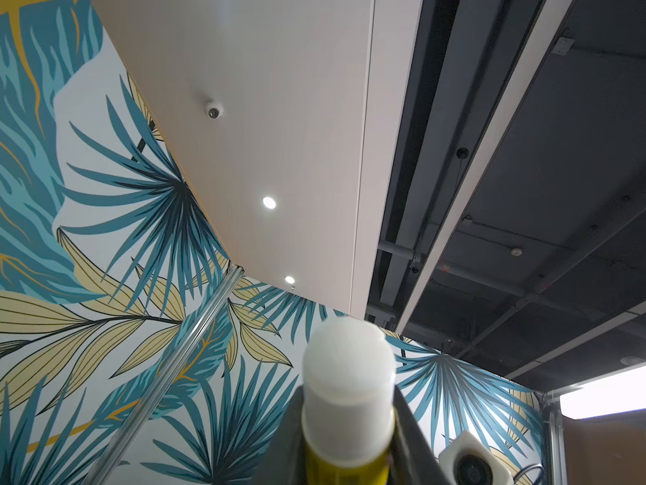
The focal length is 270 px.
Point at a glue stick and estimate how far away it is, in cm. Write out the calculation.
Position in the image: (342, 378)
Edges: (303, 400), (392, 401)
Size in the image = sqrt((392 - 303)^2 + (401 - 400)^2) = 89 px
Actual size ≈ 2.1 cm
Distance = focal length * actual size / size in the image = 270 * 2.1 / 89 = 6.4 cm
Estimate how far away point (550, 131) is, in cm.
218.6
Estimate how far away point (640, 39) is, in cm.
166.6
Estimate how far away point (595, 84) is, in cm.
188.7
